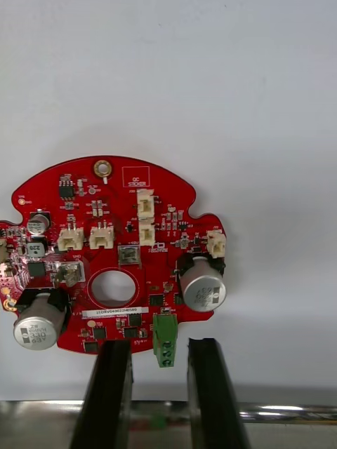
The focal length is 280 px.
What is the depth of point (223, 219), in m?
0.115
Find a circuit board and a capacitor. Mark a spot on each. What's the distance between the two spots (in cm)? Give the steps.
Circuit board: pixel (91, 217), depth ≈ 10.1 cm
Capacitor: pixel (201, 285), depth ≈ 9.6 cm
Difference across the image ≈ 4.6 cm
Depth difference = 10.1 - 9.6 = 0.5 cm
Distance = √(difference across the image² + depth difference²) = √(4.6² + 0.5²) = 4.6 cm
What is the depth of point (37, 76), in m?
0.101
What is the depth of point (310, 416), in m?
0.134
